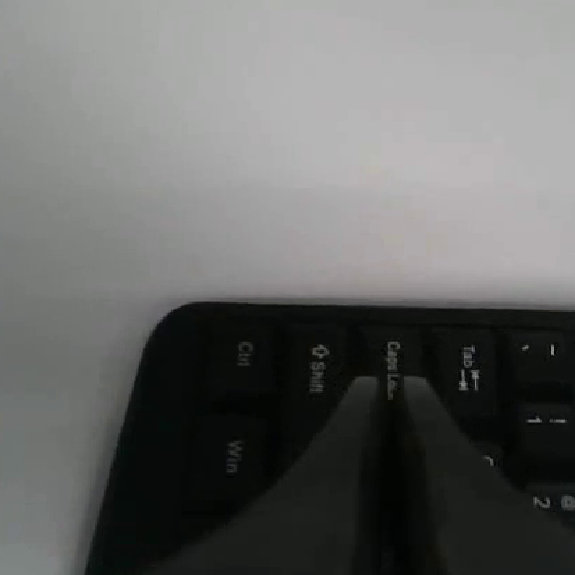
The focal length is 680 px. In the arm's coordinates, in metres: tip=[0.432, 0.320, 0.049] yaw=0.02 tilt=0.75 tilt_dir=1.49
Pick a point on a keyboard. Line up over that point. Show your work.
Keyboard: at (565, 400)
Spot straight below the gripper: (358, 493)
Error right in the image ≈ 0.050 m
Error up in the image ≈ 0.022 m
Image right, in the arm's axes = (cos(yaw), sin(yaw)) = (cos(0.02), sin(0.02)) = (1.000, 0.020)
Image up, in the arm's axes = (-sin(yaw), cos(yaw)) = (-0.020, 1.000)
Move = error right × image right + error up × image up = 0.050 × (1.000, 0.020) + 0.022 × (-0.020, 1.000) = (0.050, 0.023) m
Target = tip + move = (0.432, 0.320) + (0.050, 0.023) = (0.482, 0.343) m
Distance to move = √(0.050² + 0.023²) = 0.055 m
Lined up before moving (within 0.02 m)? 0.055 ≥ 0.02, so no
